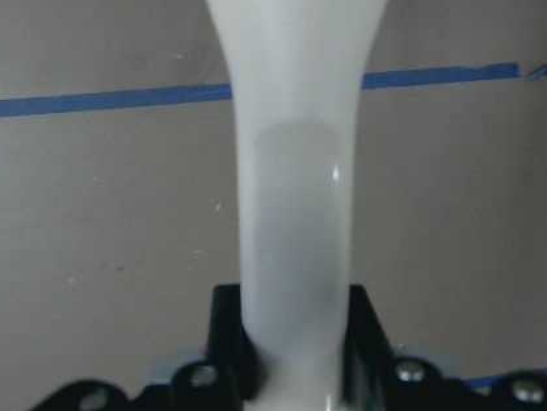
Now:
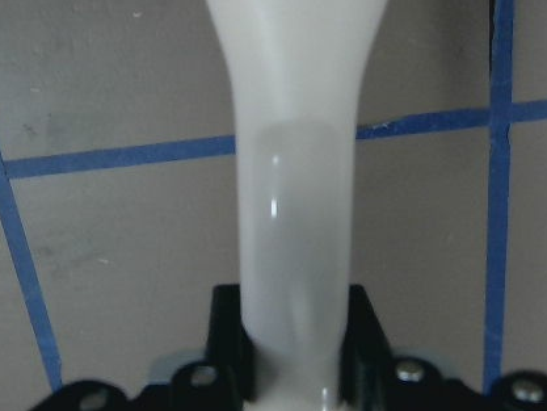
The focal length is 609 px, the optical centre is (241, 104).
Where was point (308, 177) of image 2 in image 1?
moved
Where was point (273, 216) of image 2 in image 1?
moved
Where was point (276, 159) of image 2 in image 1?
moved
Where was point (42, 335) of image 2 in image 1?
hidden
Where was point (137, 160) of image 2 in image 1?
[380, 85]
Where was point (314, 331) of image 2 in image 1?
moved
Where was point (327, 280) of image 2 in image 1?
moved
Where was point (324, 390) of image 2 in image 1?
moved
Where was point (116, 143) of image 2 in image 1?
[368, 69]
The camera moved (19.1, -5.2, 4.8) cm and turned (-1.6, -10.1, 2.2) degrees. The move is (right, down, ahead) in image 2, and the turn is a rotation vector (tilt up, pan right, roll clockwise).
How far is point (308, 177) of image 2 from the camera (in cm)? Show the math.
Same point in image 1: it moved, so can't triangulate
Estimated depth ≈ 11.4 cm
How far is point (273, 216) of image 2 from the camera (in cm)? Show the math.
Same point in image 1: it moved, so can't triangulate
Estimated depth ≈ 11.7 cm
